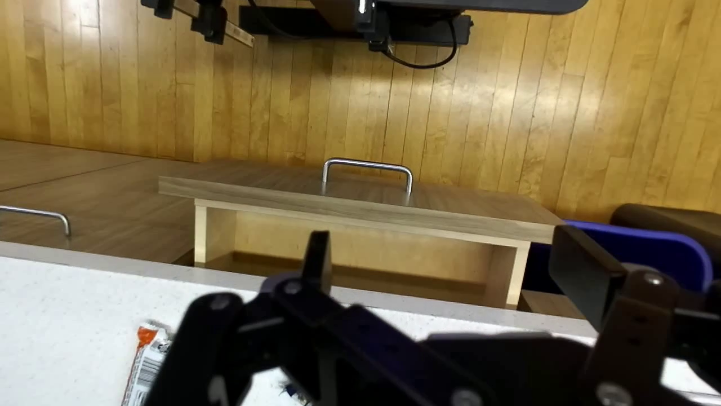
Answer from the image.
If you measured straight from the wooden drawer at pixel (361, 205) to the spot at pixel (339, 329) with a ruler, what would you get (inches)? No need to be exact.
about 13 in
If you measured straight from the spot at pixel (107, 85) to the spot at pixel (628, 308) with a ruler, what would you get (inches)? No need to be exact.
about 58 in
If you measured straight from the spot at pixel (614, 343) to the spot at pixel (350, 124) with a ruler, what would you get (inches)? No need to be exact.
about 46 in
